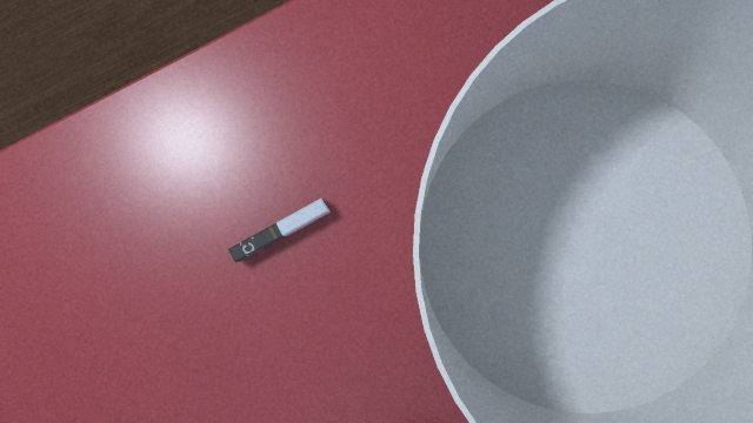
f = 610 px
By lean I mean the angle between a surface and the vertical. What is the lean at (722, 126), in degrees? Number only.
4

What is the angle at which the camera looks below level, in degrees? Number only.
88

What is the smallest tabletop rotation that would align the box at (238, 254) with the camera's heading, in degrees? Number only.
59

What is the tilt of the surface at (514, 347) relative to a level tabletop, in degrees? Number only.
0

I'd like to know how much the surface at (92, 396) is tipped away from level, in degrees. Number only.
0

